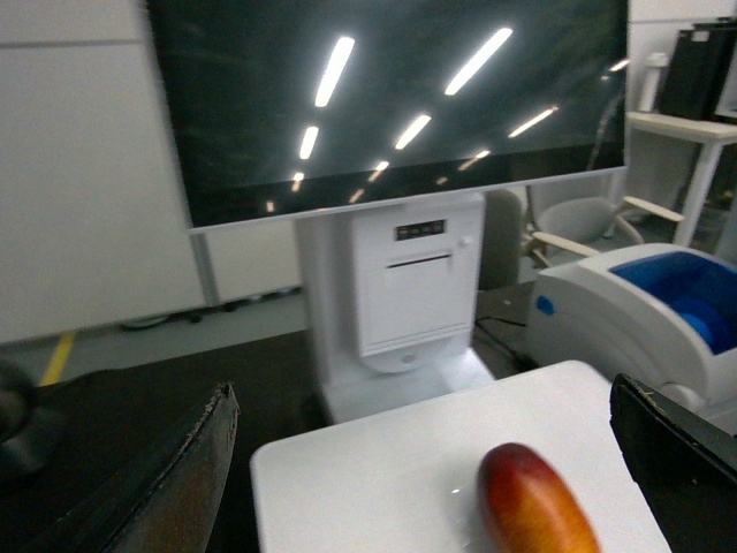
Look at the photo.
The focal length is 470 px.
> the depth at the scale at column 417, row 286?
Seen from the camera, the scale at column 417, row 286 lies at a depth of 44.7 centimetres.
> Looking at this photo, what's the depth of the mango at column 536, row 501?
The distance from the camera to the mango at column 536, row 501 comes out to 30.2 centimetres.
> Does the spot at pixel column 48, row 429 sit beyond the 100 centimetres mark from the camera? Return a boolean.
False
